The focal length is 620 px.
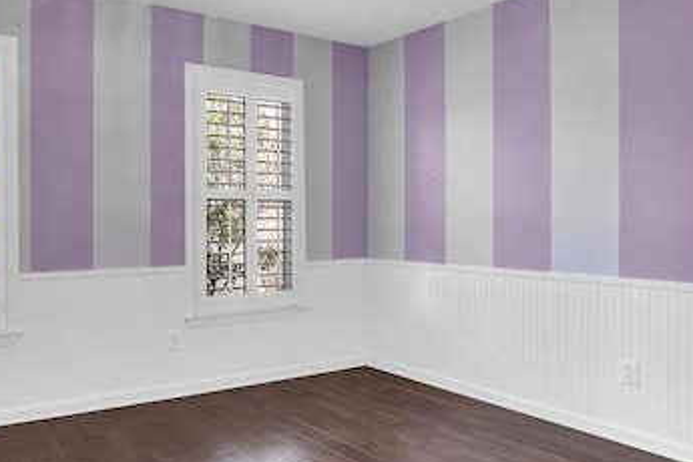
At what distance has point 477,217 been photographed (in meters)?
4.60

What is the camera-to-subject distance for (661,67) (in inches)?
144

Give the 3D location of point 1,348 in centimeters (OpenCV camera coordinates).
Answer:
(-204, 70, 340)

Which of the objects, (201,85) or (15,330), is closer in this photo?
(15,330)

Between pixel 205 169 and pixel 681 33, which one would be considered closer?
pixel 681 33

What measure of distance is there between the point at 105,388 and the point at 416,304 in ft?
7.90

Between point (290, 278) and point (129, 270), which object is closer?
point (129, 270)

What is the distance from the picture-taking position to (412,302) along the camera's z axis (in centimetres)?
501

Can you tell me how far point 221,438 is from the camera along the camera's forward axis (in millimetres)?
3418

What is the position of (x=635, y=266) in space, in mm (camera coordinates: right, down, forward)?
(1538, 192, 3768)

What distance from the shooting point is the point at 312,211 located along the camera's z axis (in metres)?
5.01

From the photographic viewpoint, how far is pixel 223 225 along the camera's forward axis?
175 inches

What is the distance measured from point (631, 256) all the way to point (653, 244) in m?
0.13

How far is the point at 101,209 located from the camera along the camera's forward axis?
3.81 meters

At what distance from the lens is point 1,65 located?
3.36m

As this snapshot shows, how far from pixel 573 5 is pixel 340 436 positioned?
289 cm

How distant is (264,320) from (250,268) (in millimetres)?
417

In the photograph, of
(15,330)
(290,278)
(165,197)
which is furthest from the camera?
(290,278)

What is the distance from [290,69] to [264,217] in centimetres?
118

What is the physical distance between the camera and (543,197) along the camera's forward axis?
4214 millimetres

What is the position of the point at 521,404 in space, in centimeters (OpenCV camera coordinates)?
(107, 111, 427)

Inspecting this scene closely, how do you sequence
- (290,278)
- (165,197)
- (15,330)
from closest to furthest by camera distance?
(15,330) → (165,197) → (290,278)

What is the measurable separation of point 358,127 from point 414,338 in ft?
5.84
